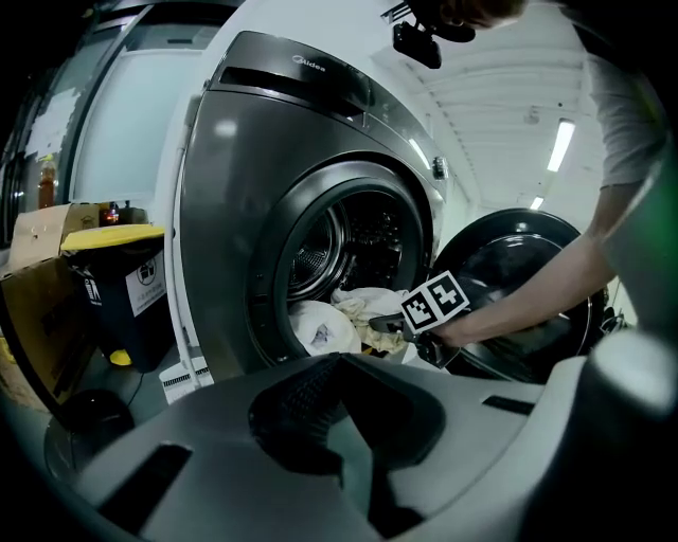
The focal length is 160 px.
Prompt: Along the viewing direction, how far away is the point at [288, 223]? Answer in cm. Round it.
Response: 18 centimetres.

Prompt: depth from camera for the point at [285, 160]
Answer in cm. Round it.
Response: 14 centimetres.

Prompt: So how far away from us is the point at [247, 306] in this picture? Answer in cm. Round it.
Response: 18 centimetres.

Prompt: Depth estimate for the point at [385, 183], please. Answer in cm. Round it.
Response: 25 centimetres.

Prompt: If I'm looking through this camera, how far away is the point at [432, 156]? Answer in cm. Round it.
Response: 30 centimetres.

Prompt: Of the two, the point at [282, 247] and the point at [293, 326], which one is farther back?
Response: The point at [293, 326].

